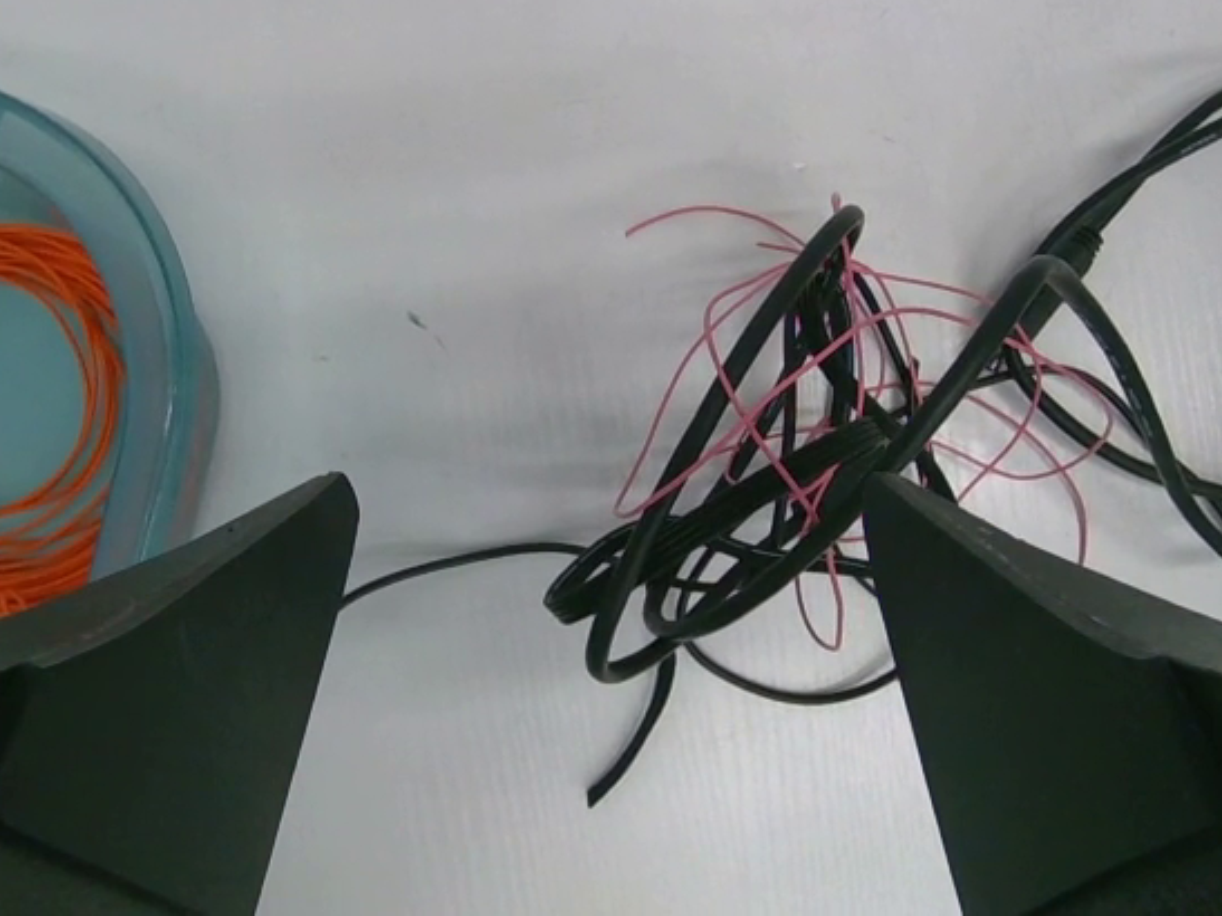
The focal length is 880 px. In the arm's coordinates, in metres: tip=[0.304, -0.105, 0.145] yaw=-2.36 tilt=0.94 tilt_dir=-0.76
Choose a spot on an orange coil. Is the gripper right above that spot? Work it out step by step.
Orange coil: pixel (7, 401)
Where the gripper would land: (630, 467)
Offset right in the image ≈ -0.206 m
Offset up in the image ≈ 0.023 m
Image right, in the arm's axes = (cos(yaw), sin(yaw)) = (cos(-2.36), sin(-2.36)) = (-0.710, -0.704)
Image up, in the arm's axes = (-sin(yaw), cos(yaw)) = (0.704, -0.710)
Move = offset right × image right + offset up × image up = -0.206 × (-0.710, -0.704) + 0.023 × (0.704, -0.710) = (0.162, 0.129) m
New position = tip + move = (0.304, -0.105) + (0.162, 0.129) = (0.466, 0.024) m
Length of the move = √(0.162² + 0.129²) = 0.207 m
Lined up (within 0.02 m)? 0.207 ≥ 0.02, so no
